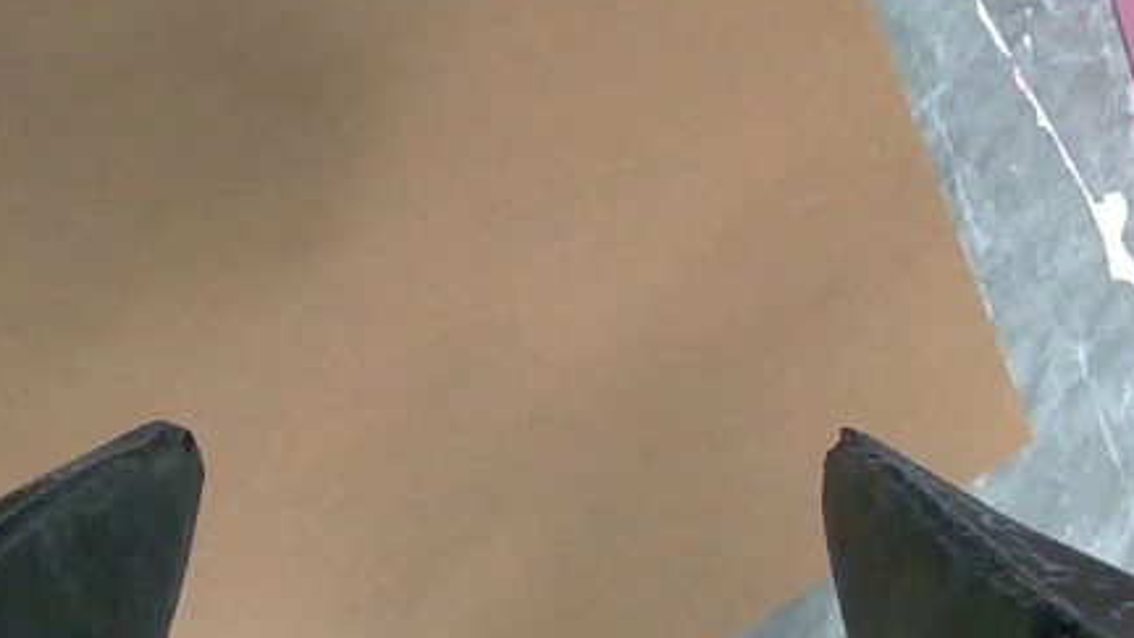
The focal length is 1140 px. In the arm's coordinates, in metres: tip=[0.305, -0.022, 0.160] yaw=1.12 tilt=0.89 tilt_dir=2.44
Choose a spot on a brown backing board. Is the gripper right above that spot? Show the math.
Brown backing board: pixel (216, 53)
Going straight down, the gripper lands at: (361, 356)
Offset right in the image ≈ -0.036 m
Offset up in the image ≈ 0.074 m
Image right, in the arm's axes = (cos(yaw), sin(yaw)) = (cos(1.12), sin(1.12)) = (0.436, 0.900)
Image up, in the arm's axes = (-sin(yaw), cos(yaw)) = (-0.900, 0.436)
Move = offset right * image right + offset up * image up = -0.036 * (0.436, 0.900) + 0.074 * (-0.900, 0.436) = (-0.082, 0.000) m
Goal = tip + move = (0.305, -0.022) + (-0.082, 0.000) = (0.223, -0.022) m
Length of the move = sqrt((-0.082)^2 + 0.000^2) = 0.082 m
Lined up (within 0.02 m)? 0.082 >= 0.02, so no
